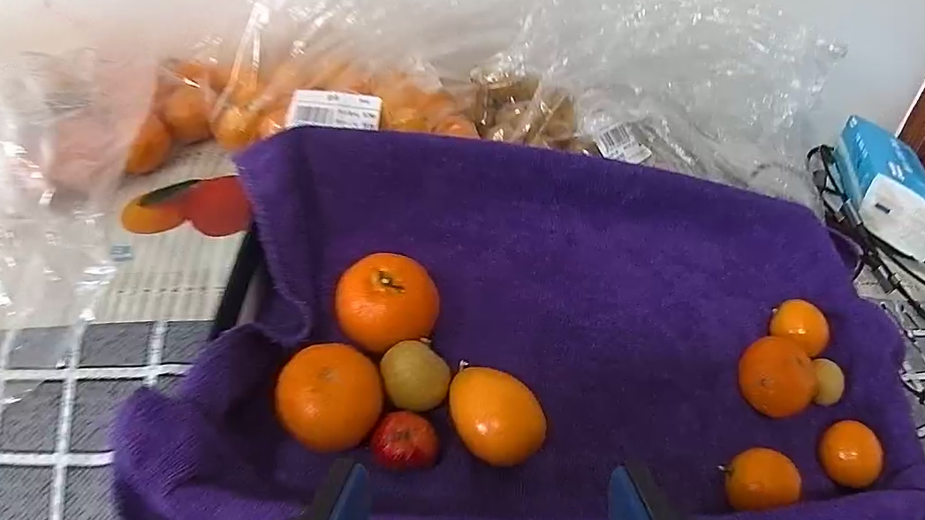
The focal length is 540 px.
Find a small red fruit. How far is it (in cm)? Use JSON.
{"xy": [403, 438], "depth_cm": 18.6}
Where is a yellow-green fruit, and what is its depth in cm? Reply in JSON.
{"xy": [414, 373], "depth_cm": 19.8}
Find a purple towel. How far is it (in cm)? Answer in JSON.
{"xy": [585, 249], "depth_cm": 28.8}
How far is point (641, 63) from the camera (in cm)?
32.4
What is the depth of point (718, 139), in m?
0.369
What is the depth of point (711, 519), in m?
0.170
